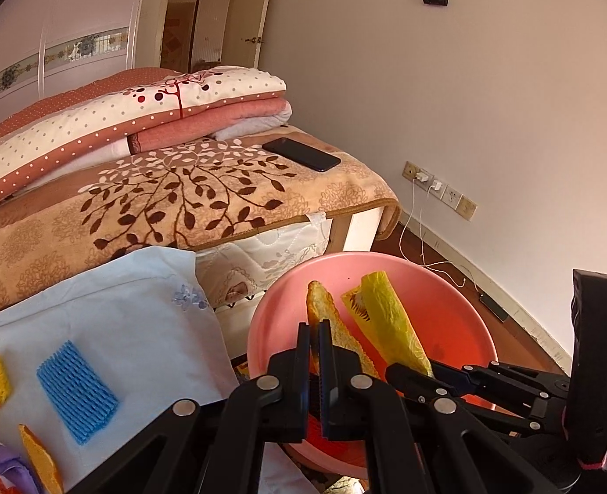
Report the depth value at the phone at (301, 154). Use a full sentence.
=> From where the picture was taken, the phone at (301, 154) is about 20.1 in away.
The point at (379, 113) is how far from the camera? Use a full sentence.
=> The camera is separated from the point at (379, 113) by 51.4 in.
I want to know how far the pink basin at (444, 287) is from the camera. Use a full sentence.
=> The photo places the pink basin at (444, 287) at a depth of 10.2 in.
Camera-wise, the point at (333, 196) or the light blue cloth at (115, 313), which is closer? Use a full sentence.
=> When the point at (333, 196) and the light blue cloth at (115, 313) are compared by distance to the camera, the closer is the light blue cloth at (115, 313).
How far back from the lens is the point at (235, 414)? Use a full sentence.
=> From the lens, the point at (235, 414) is about 2.4 in away.
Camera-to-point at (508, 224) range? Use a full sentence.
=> The camera depth at the point at (508, 224) is 35.8 in.
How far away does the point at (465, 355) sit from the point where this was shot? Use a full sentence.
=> The point at (465, 355) lies at roughly 8.9 in from the camera.
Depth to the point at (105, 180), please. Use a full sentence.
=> The point at (105, 180) appears at a camera distance of 14.1 in.
